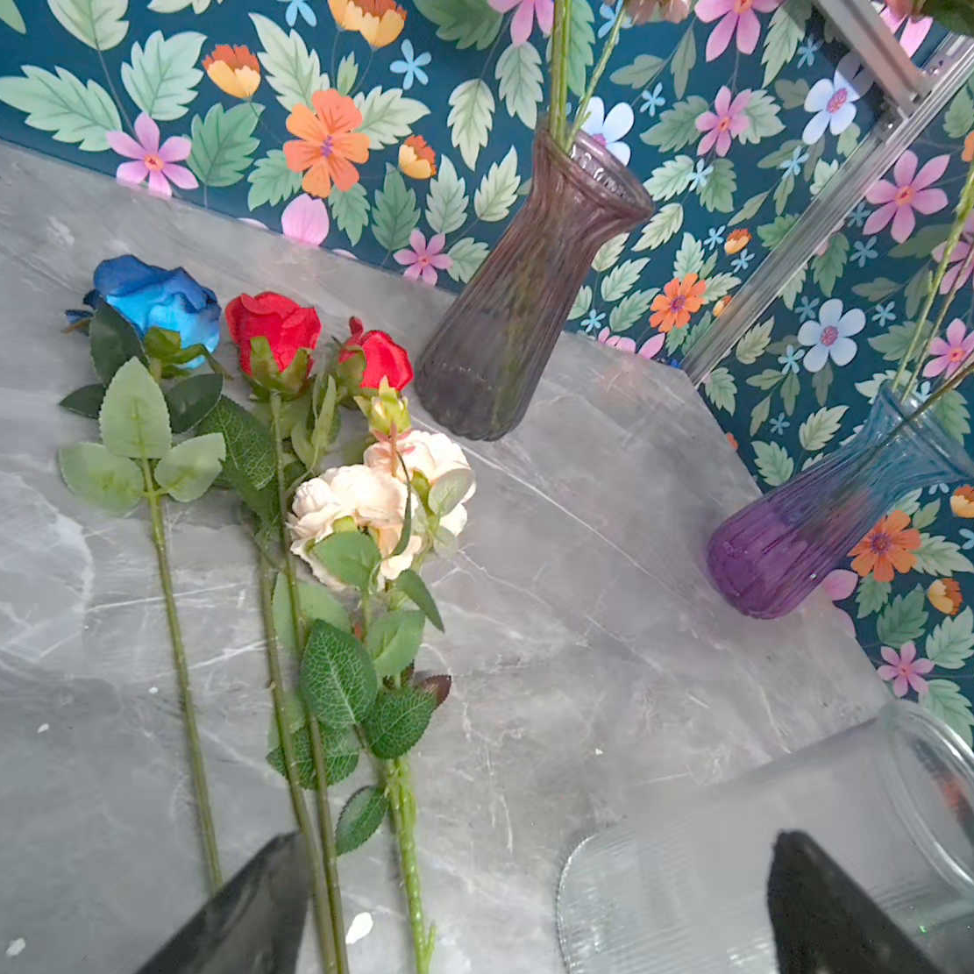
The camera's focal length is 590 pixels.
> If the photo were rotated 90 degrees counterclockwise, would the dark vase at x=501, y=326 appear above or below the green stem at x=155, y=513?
Above
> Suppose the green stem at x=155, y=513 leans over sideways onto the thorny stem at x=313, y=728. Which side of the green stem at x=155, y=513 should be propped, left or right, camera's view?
Right
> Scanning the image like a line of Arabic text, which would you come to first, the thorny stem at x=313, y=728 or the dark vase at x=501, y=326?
The dark vase
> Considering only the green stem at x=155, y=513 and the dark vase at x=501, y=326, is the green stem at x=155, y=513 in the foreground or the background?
The foreground
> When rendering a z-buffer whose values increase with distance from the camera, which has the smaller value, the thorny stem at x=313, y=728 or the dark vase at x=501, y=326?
The thorny stem
